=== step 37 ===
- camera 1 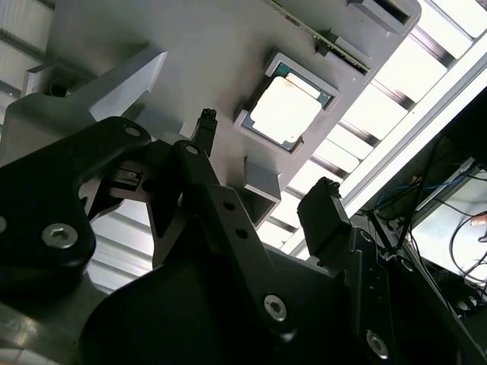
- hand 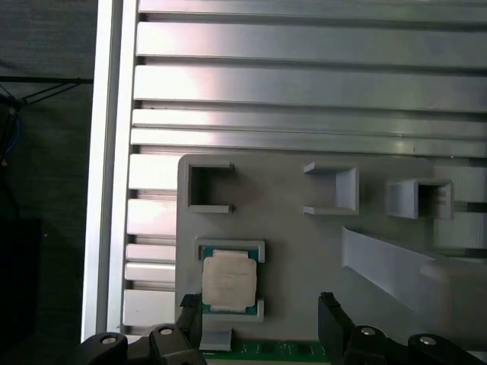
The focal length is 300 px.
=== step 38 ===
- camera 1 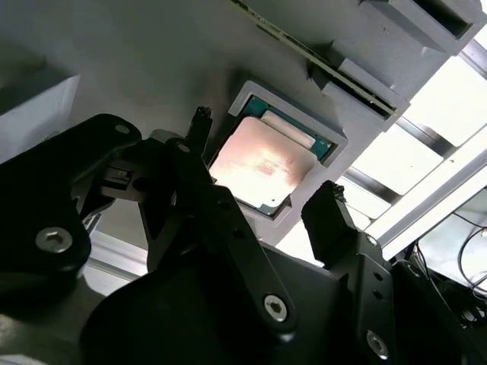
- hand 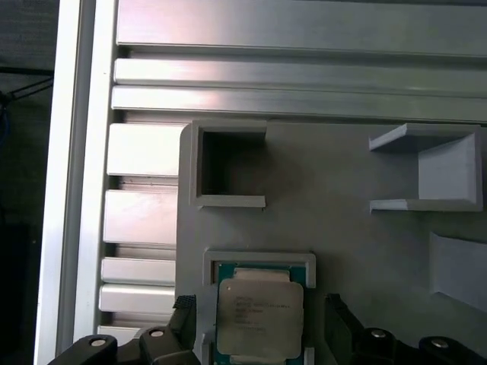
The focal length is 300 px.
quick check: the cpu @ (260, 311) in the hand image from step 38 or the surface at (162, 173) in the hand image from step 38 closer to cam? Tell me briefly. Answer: Closer: the cpu @ (260, 311) in the hand image from step 38
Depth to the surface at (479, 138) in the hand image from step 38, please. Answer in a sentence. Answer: I'd estimate 5.1 inches.
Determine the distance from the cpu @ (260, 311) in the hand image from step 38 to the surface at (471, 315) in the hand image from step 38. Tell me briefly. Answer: Close to 4.7 inches.
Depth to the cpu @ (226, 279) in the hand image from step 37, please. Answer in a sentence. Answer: It's 9.4 inches away.
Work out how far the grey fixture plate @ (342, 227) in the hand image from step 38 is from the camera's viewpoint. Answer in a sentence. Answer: I'd estimate 6.6 inches.
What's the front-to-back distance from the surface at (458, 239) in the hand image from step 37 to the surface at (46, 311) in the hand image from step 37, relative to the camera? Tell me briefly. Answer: By about 33.8 inches.
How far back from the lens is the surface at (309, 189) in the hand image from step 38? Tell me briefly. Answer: Depth: 6.7 inches.
